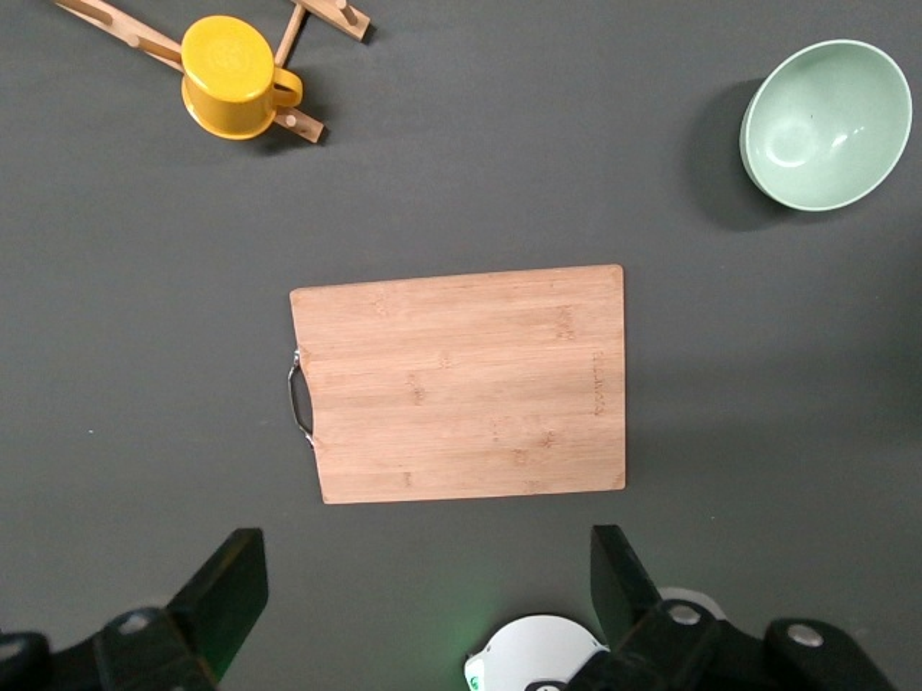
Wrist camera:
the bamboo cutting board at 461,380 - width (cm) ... 32.6
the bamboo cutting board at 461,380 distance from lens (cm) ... 57.5
